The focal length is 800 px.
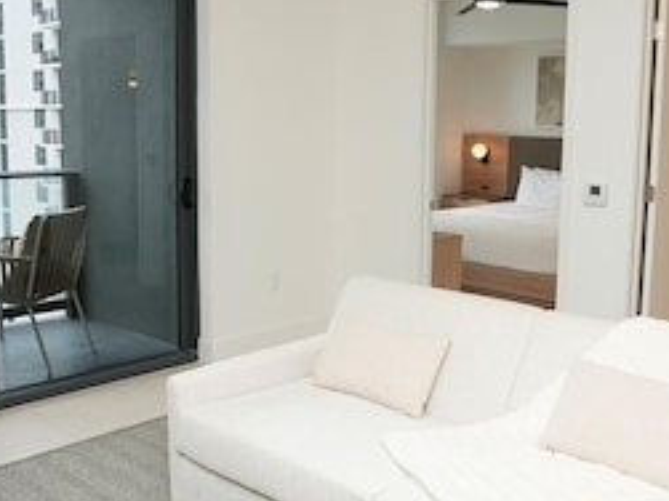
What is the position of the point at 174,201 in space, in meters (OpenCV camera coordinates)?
(-0.93, -0.30, 4.70)

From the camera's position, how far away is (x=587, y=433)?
87.4 inches

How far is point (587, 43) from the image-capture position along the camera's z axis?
13.0 ft

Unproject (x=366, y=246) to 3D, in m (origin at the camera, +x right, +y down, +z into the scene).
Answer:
(0.22, -0.03, 5.19)

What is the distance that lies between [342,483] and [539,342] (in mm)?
834

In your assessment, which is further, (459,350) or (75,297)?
(75,297)

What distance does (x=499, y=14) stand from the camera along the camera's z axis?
6904 mm

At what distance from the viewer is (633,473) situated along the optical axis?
6.95ft

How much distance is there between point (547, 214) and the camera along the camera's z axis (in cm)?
635

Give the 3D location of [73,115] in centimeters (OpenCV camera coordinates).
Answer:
(-141, -74, 438)

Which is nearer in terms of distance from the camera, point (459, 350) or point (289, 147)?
point (459, 350)

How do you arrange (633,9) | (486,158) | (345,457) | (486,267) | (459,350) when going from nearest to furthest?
(345,457), (459,350), (633,9), (486,267), (486,158)

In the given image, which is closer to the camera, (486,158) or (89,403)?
(89,403)

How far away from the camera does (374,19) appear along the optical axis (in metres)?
4.97

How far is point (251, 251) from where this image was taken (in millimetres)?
4909

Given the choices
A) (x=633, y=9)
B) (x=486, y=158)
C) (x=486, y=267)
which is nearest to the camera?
(x=633, y=9)

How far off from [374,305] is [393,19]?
2451 mm

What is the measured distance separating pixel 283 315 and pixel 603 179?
2.21m

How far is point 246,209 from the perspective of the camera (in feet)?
15.9

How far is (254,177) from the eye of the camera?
15.9 feet

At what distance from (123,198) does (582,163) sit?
2.57 m

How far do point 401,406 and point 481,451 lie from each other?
458 millimetres

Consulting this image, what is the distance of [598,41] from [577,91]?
27cm
